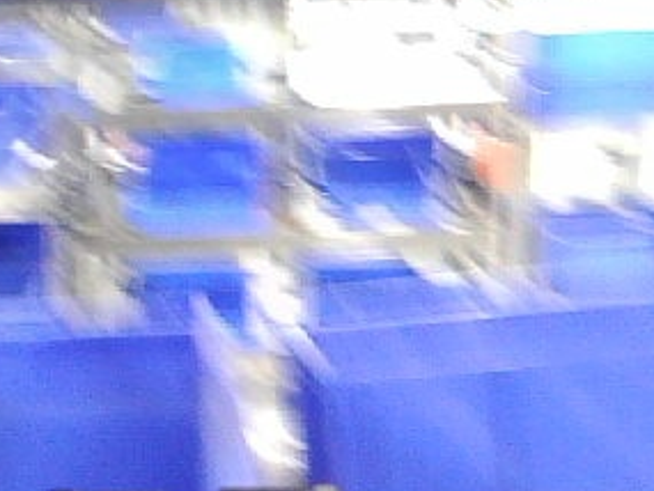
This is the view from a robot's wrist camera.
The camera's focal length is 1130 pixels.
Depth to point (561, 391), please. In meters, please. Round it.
Roughly 0.85 metres.
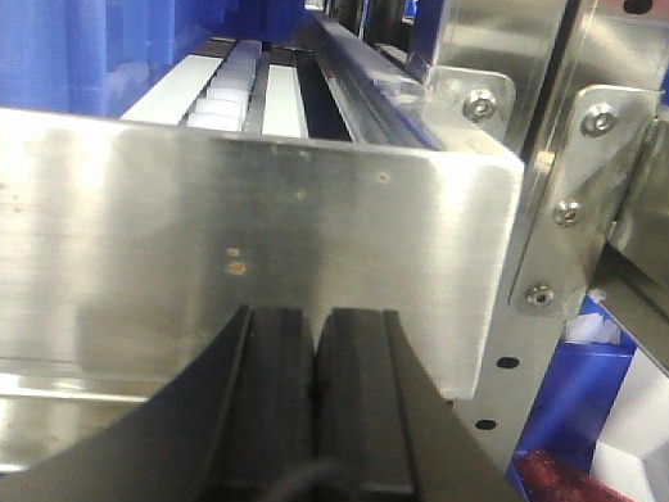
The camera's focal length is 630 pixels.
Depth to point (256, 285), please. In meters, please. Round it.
Roughly 0.16 metres.
